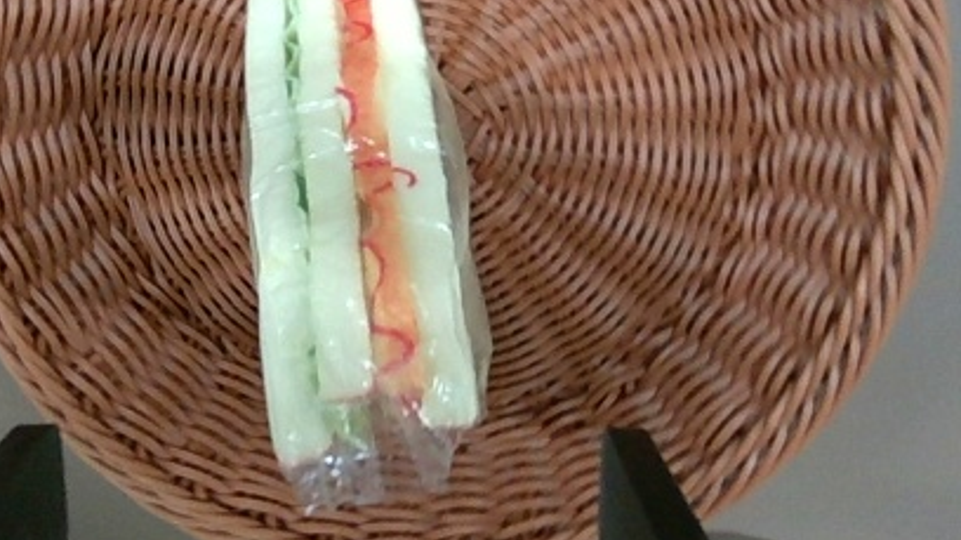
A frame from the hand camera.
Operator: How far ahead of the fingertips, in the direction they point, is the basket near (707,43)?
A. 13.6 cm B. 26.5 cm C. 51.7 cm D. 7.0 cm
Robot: A
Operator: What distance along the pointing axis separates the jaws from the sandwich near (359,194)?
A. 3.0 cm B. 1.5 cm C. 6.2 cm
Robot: C
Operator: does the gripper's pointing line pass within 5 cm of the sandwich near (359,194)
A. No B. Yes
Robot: B
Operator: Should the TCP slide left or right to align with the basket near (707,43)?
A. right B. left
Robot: A
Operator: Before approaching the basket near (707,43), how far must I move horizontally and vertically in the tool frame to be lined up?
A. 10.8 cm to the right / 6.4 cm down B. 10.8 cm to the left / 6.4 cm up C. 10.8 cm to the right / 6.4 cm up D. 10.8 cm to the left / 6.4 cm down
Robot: C
